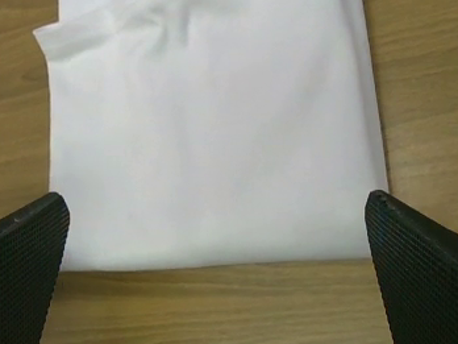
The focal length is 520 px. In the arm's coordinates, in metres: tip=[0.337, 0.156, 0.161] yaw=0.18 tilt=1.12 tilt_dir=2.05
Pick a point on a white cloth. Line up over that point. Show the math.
White cloth: at (187, 164)
Going straight down, the gripper lands at: (353, 212)
Error right in the picture ≈ -0.095 m
Error up in the picture ≈ 0.030 m
Picture right, in the arm's axes = (cos(yaw), sin(yaw)) = (cos(0.18), sin(0.18)) = (0.984, 0.179)
Picture up, in the arm's axes = (-sin(yaw), cos(yaw)) = (-0.179, 0.984)
Move = error right × picture right + error up × picture up = -0.095 × (0.984, 0.179) + 0.030 × (-0.179, 0.984) = (-0.099, 0.013) m
Goal = tip + move = (0.337, 0.156) + (-0.099, 0.013) = (0.238, 0.169) m
Length of the move = √((-0.099)² + 0.013²) = 0.100 m
Lined up already (within 0.02 m)? 0.100 ≥ 0.02, so no
